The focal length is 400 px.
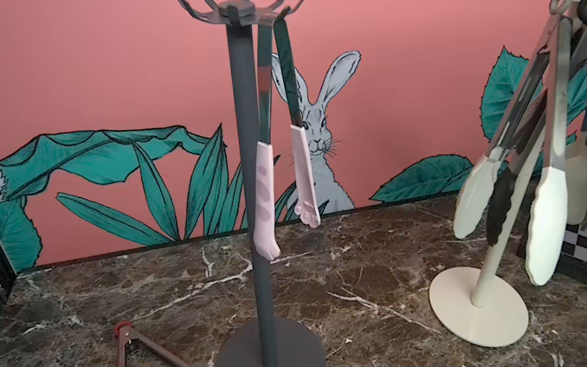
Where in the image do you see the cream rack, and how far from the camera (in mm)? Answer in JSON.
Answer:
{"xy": [477, 307], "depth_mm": 565}

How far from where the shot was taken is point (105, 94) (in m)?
0.61

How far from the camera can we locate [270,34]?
0.29 metres

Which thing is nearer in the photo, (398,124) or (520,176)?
(520,176)

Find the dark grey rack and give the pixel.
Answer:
[256, 207]

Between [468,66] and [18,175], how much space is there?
0.77 m

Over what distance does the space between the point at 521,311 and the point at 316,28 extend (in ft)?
1.67

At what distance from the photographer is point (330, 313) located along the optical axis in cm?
57.6

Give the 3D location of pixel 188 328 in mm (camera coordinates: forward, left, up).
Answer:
(569, 143, -188)

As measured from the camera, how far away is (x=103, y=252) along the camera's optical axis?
731mm

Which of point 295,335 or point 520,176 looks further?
point 295,335

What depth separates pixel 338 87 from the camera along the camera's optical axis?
68.9cm

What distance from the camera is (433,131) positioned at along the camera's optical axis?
77.6cm

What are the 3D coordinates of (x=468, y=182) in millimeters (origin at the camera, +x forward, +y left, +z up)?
(424, -194, 2)

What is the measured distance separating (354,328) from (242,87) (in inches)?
14.67

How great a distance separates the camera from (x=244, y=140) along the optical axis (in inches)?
13.41

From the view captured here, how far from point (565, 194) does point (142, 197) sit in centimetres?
61.3

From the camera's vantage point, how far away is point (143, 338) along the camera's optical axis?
539 mm
